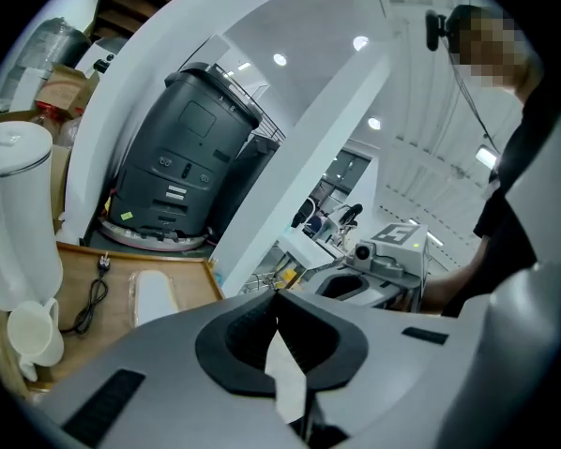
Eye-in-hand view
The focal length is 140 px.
Q: Find the distance between the spot at column 355, row 150 and the camera.
A: 506.7 centimeters
Q: Can you see a flat white slipper? Reply YES or NO.
A: YES
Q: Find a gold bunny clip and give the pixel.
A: not in this picture
Q: Depth check: is the spot at column 234, row 187 in front of the spot at column 265, row 127 from the camera's point of view? Reply YES or NO.
A: YES
